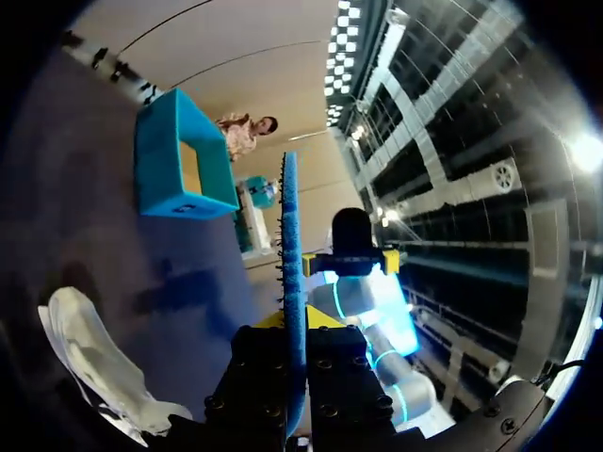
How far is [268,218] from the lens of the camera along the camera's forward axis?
93.95 inches

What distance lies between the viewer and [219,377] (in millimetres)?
427

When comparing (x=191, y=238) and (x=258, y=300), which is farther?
(x=258, y=300)

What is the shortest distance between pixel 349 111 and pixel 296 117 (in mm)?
4264

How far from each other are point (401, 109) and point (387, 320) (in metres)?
4.533

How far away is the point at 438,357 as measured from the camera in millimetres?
4059

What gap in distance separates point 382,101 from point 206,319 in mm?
5759

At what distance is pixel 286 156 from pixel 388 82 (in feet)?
17.702

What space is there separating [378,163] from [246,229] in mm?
4869

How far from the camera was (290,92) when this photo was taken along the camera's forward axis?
6.420ft

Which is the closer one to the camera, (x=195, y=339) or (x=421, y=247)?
(x=195, y=339)

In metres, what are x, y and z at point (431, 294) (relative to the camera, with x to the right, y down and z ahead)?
(3.737, 1.793, 4.522)

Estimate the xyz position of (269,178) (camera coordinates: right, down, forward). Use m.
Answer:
(-0.387, -0.685, 2.528)

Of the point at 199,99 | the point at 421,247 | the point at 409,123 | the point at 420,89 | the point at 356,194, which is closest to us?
the point at 199,99

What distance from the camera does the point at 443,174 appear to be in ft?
10.840

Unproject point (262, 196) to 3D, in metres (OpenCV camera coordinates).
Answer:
(-0.357, -0.331, 1.876)

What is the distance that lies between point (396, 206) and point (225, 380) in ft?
19.740

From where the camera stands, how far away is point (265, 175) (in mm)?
2539

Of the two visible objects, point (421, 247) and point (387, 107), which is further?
point (421, 247)

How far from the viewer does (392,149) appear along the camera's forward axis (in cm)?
456.9

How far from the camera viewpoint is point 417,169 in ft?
13.399

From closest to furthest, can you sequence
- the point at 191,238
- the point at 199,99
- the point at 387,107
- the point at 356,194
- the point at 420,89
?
the point at 191,238 → the point at 199,99 → the point at 356,194 → the point at 420,89 → the point at 387,107

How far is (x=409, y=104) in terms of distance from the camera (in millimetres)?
3330
